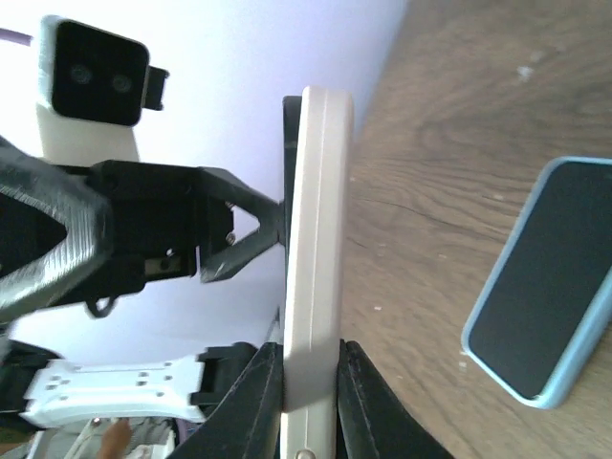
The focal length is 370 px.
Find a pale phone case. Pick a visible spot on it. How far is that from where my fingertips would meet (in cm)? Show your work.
Where the fingertips would meet: at (310, 364), depth ≈ 9.5 cm
Pale phone case: at (316, 211), depth ≈ 8.1 cm
Forward = object depth - fingertip depth = 8.1 - 9.5 = -1.4 cm
Right of the fingertips ≈ 0.1 cm
Down from the fingertips ≈ -3.8 cm
Distance = √(forward² + right² + down²) = √((-1.4)² + 0.1² + (-3.8)²) = 4.1 cm
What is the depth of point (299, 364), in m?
0.078
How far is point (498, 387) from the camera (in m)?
0.250
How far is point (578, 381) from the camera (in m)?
0.207
